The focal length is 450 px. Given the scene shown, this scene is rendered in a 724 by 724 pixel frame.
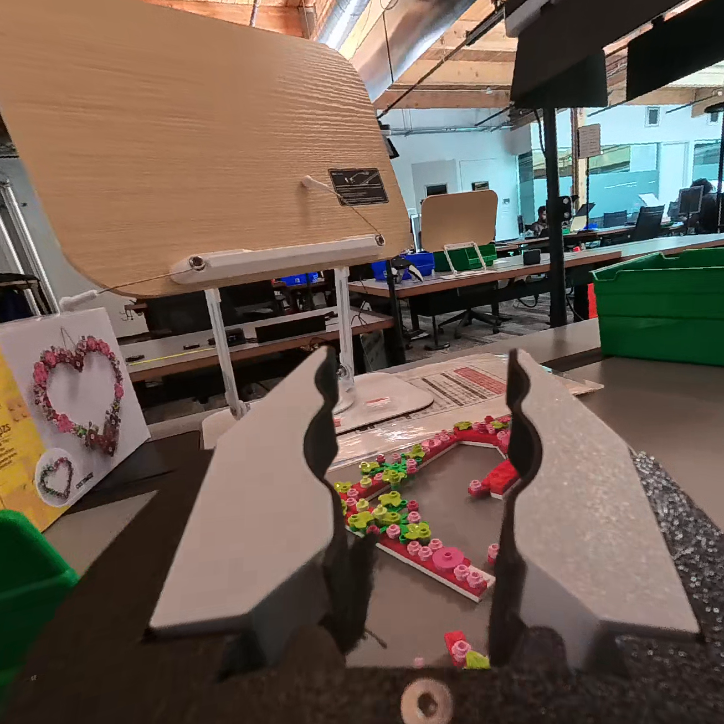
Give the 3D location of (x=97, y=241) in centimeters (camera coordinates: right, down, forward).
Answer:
(-18.5, -8.4, 36.4)

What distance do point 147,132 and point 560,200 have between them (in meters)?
0.544

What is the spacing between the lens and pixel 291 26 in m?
5.226

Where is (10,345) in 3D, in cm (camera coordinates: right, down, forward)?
(-23.9, -0.8, 35.4)

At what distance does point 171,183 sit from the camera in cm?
40.4

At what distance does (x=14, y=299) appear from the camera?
5.354 metres

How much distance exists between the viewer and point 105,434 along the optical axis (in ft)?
1.435

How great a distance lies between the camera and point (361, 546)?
0.832ft

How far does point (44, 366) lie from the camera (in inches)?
14.98

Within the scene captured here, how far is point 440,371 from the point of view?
22.34 inches

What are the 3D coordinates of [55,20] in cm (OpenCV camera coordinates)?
(-21.5, -24.5, 38.3)

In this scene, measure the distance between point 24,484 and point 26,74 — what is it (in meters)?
0.285

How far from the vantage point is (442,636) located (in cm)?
18.2

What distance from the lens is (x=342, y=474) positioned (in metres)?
0.348

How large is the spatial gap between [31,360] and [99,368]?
0.079 meters
